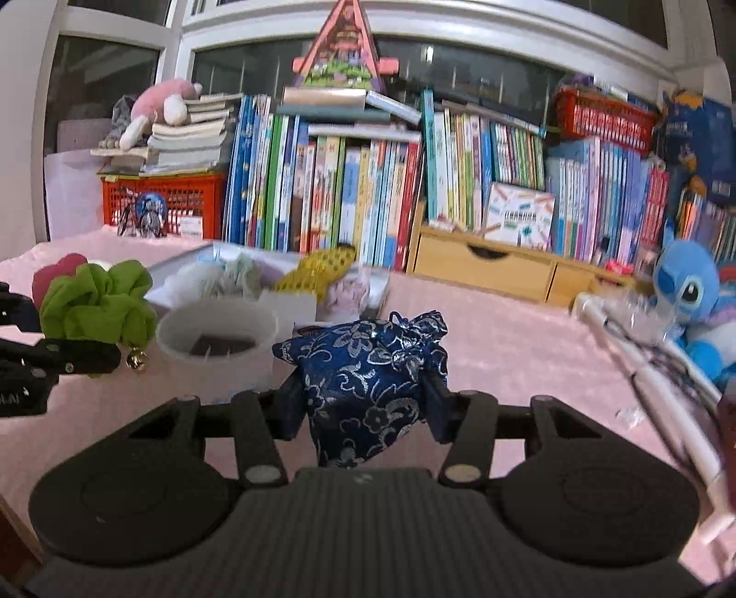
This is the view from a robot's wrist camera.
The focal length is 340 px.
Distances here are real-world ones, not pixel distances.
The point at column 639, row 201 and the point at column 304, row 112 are 26 inches apart.
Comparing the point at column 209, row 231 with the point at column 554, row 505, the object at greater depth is the point at column 209, row 231.
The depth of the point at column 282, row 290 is 13 inches.
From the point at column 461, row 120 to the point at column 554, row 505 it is 25 inches.
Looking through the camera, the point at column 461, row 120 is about 21 inches away.
